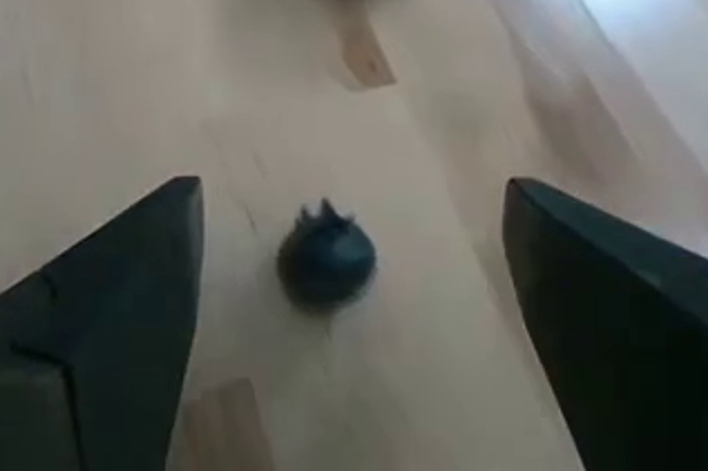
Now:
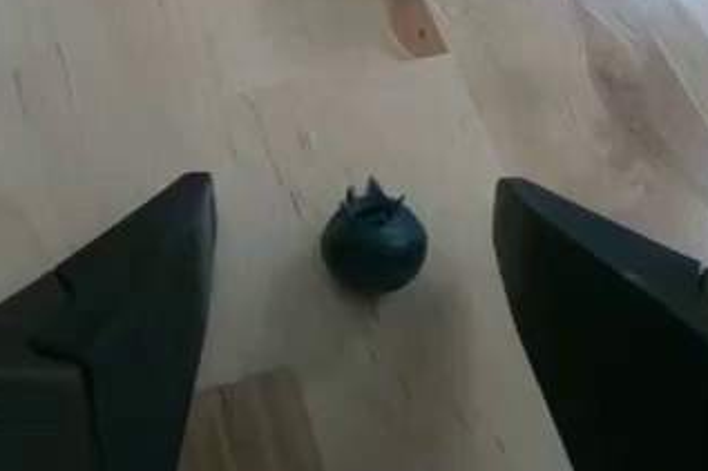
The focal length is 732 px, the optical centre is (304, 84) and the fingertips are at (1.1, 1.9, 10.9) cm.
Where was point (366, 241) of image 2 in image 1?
[320, 257]
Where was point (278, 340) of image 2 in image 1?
[235, 354]
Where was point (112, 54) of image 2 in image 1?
[77, 82]
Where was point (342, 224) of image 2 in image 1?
[298, 241]
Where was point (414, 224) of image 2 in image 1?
[364, 241]
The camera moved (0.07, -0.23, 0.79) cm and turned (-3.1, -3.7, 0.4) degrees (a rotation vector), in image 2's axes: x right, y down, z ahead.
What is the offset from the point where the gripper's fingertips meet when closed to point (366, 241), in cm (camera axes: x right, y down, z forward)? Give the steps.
In image 1: (320, 257)
Lens distortion: small
Without the rotation = (320, 257) rotated by (3.1, 3.7, -0.4) degrees = (368, 216)
Disparity in y = 216 − 241 = -25 px
Pixels from centre = 216 − 84 = 132 px
Depth = (focal length × move down − pixels from centre × move ahead) / disparity = (732 × (-0.23) − 132 × 0.79) / (-25) = (-168.36 − 104.28) / (-25) = -272.64 / (-25) = 10.9 cm
Right of the camera = (x − centre x) × depth / focal length = (366 − 304) × 10.9 / 732 = 0.9 cm
Down from the camera = (y − centre y) × depth / focal length = (241 − 84) × 10.9 / 732 = 2.3 cm
From the fingertips = (right, down, depth) − fingertips = (0.9, 2.3, 10.9) − (1.1, 1.9, 10.9) = (-0.2, 0.4, 0.0) cm
Is that point where the fingertips would close? yes
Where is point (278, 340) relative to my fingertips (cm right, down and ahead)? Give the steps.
In image 1: (235, 354)
Lens distortion: small
Without the rotation = (235, 354) rotated by (3.1, 3.7, -0.4) degrees = (285, 309)
Disparity in y = 309 − 340 = -31 px
Pixels from centre = 309 − 84 = 225 px
Depth = (focal length × move down − pixels from centre × move ahead) / disparity = (732 × (-0.23) − 225 × 0.79) / (-31) = (-168.36 − 177.75) / (-31) = -346.11 / (-31) = 11.2 cm
Right of the camera = (x − centre x) × depth / focal length = (278 − 304) × 11.2 / 732 = -0.4 cm
Down from the camera = (y − centre y) × depth / focal length = (340 − 84) × 11.2 / 732 = 3.9 cm
From the fingertips = (right, down, depth) − fingertips = (-0.4, 3.9, 11.2) − (1.1, 1.9, 10.9) = (-1.5, 2.0, 0.3) cm
Is that point where the fingertips would close? no
